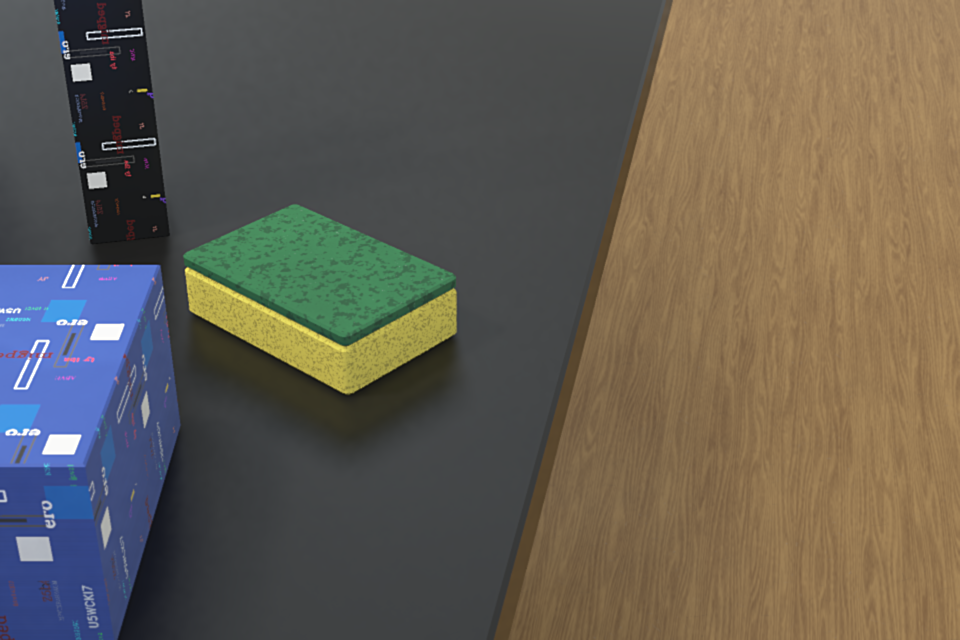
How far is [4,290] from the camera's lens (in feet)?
1.775

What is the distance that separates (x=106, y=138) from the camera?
700 millimetres

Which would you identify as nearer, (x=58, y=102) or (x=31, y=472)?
(x=31, y=472)

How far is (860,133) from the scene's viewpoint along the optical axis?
2400mm

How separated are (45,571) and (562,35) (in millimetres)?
588

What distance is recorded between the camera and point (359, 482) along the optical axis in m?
0.564

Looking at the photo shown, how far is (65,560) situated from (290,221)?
245mm

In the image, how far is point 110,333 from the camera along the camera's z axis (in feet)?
1.692

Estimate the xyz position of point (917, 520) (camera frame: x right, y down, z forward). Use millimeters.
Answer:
(451, 207, 1565)

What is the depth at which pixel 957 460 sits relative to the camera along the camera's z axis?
165.4 cm

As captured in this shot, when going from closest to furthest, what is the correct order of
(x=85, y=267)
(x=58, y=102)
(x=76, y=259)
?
(x=85, y=267) → (x=76, y=259) → (x=58, y=102)

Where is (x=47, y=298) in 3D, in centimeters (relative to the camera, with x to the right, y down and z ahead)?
(-15.3, -0.8, 53.6)

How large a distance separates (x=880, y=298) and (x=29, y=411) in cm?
162.0

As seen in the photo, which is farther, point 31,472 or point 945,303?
point 945,303

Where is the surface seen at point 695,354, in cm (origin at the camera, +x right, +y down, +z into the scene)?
(26.1, 4.2, 184.0)

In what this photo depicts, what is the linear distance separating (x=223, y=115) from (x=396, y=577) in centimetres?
41.2

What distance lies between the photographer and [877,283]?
1988mm

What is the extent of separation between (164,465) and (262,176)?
25.9 cm

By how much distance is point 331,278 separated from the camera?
63.6cm

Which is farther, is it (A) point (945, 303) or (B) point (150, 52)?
(A) point (945, 303)

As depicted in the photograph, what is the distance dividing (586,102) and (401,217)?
0.176 meters

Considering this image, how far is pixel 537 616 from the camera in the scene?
4.729 ft

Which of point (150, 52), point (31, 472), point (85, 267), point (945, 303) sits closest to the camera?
point (31, 472)
